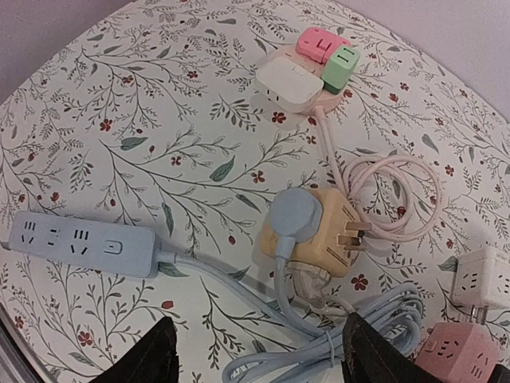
Question: From the round grey-blue plug @ (292, 217), is the gripper toward the right or left edge of the image?
Answer: Left.

Question: Is the yellow cube socket @ (328, 242) beyond a 7 cm straight-line reach from the fingertips of the gripper?
Answer: Yes.

Question: Does forward motion of 5.6 cm put the gripper's fingertips on the far side of the point level with the round grey-blue plug @ (292, 217)?
Answer: No.

